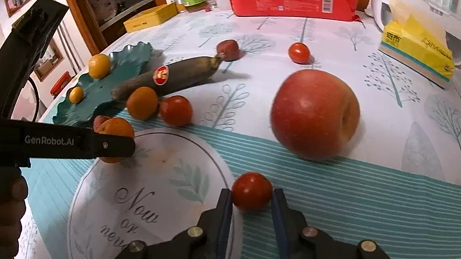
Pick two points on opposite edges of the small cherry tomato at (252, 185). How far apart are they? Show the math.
Physical size: about 2.6 cm
Endpoints: (252, 171), (252, 211)
Size in the image = 211 - 171 = 40 px
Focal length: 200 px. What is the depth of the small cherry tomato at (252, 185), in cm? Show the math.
Depth = focal length * physical size / size in the image = 200 * 2.6 / 40 = 13.0 cm
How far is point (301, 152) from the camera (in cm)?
13.1
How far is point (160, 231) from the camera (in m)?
0.131
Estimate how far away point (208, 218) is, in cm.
9.2
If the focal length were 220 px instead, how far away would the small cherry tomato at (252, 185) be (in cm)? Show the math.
Depth = focal length * physical size / size in the image = 220 * 2.6 / 40 = 14.3 cm
